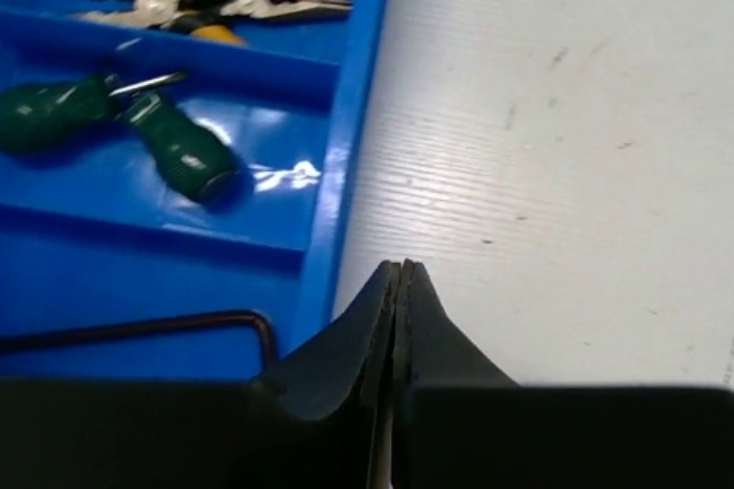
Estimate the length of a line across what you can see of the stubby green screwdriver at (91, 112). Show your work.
True size ≈ 10.6 cm
Edges: (6, 90), (227, 147)
Size in the image = sqrt((227 - 6)^2 + (147 - 90)^2) = 228 px
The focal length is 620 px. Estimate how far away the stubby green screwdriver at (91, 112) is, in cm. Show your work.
Distance from the camera = focal length * true size / size in the image = 620 * 10.6 / 228 = 28.8 cm
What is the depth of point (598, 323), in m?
0.317
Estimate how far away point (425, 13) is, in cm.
33.3
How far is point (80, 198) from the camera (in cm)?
30.9
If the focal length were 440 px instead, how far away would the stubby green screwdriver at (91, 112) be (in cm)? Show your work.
Distance from the camera = focal length * true size / size in the image = 440 * 10.6 / 228 = 20.5 cm
